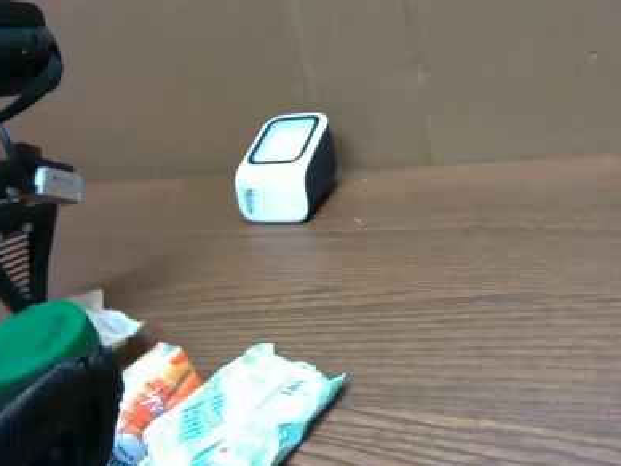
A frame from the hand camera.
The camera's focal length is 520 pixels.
- Am I, at my fingertips, closer than 9 in to the green-lidded jar located at 47,335? (yes/no)
- no
- Along the direction of approach, how far does the packet located at 235,426 lie ahead of the tips?
- roughly 5.6 in
- In tool terms, how much left/right and up/down until the tool tip points at the packet located at 235,426?
- left: 3.5 in, down: 7.2 in
